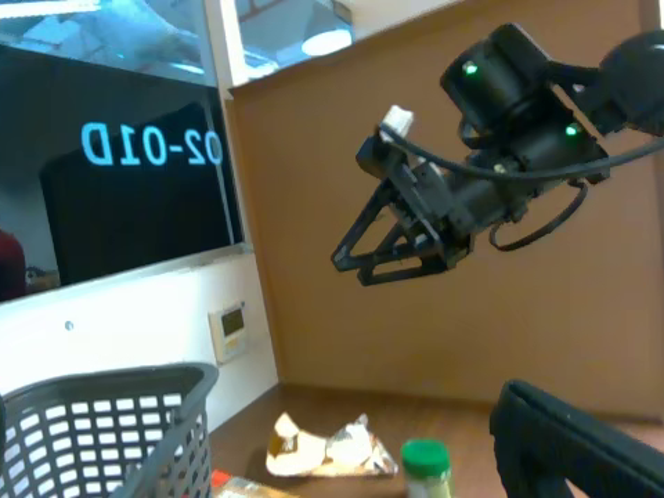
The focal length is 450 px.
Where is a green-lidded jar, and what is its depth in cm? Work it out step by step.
Position in the image: (423, 464)
Edges: (403, 468), (451, 468)
Size in the image = 451 - 403 = 48 px
Physical size ≈ 6.6 cm
Distance from the camera = focal length · physical size / size in the image = 450 · 6.6 / 48 = 61.9 cm
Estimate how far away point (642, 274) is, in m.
0.771
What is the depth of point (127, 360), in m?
0.841
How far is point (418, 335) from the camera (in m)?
1.014
